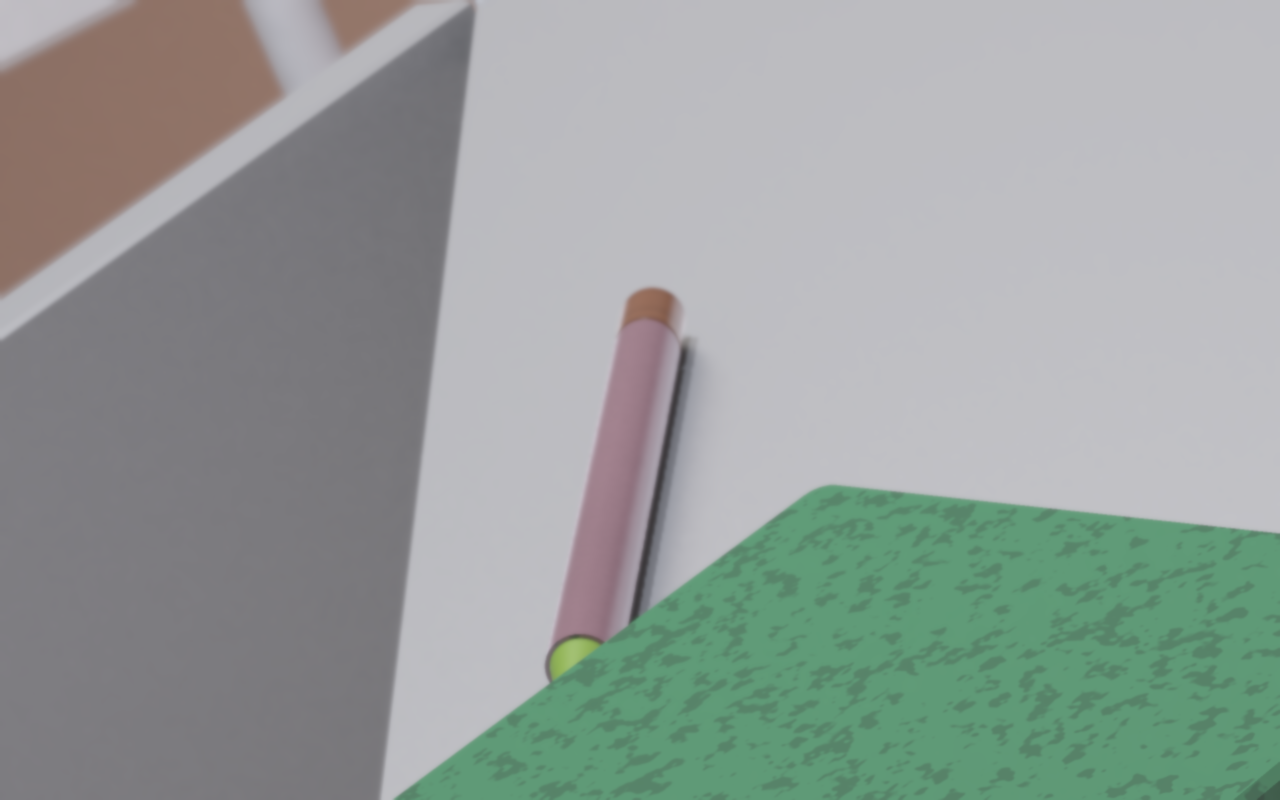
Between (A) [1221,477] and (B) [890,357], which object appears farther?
(B) [890,357]

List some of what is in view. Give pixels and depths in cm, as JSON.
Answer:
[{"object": "pen", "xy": [618, 480], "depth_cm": 70.2}]

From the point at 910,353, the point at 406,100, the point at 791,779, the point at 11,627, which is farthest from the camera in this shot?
the point at 406,100

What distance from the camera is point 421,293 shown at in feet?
3.112

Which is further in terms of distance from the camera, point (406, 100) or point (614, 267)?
point (406, 100)

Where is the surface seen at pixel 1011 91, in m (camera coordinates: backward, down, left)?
(-0.804, -0.045, -0.054)

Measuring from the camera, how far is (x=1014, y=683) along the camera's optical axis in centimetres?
56.5

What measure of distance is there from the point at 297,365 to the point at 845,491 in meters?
0.313

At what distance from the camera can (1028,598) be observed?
0.582 meters

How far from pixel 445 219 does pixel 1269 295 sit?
280mm

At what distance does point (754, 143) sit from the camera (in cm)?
82.8

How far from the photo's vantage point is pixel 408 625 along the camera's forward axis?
709 millimetres

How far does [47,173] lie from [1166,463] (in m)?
3.761

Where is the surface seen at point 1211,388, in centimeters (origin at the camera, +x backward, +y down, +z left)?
(-67.8, -0.1, -7.0)

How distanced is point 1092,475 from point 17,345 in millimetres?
271

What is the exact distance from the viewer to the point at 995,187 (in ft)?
2.528

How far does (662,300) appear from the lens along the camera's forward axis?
2.485ft

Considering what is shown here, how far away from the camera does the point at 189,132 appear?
4.331m
